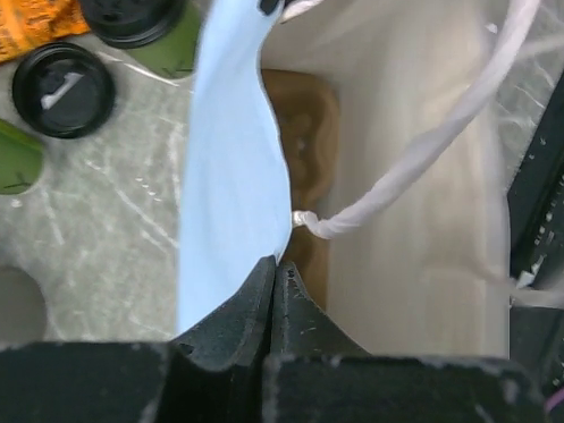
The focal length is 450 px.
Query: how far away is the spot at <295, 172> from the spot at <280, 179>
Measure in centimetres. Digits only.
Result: 22.3
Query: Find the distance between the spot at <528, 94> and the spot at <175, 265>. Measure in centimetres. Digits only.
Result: 36.6
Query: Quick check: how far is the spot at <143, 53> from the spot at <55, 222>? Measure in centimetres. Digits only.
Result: 20.2
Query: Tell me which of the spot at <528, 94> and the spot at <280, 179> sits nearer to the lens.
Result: spot at <280, 179>
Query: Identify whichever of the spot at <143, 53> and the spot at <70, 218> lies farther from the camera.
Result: spot at <70, 218>
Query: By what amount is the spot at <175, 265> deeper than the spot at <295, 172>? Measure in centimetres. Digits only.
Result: 6.1
